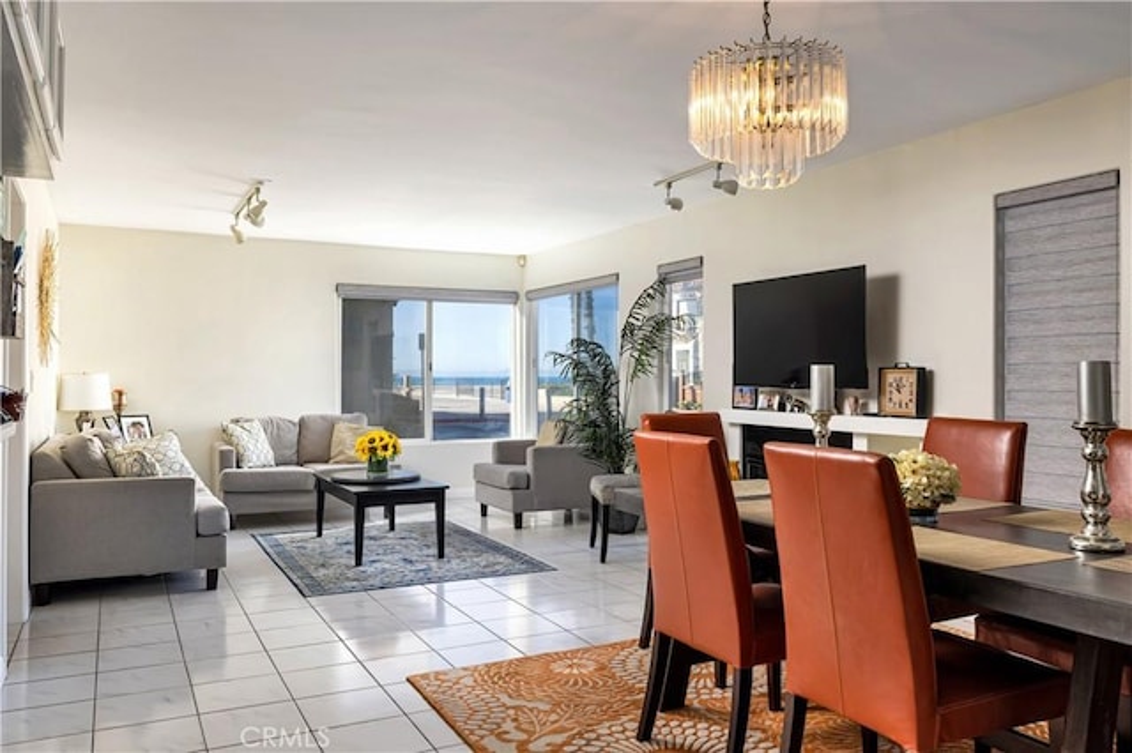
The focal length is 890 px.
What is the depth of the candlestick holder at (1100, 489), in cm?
216.8
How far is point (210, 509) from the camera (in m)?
4.746
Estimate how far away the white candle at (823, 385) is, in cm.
286.7
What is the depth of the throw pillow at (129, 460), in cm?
476.2
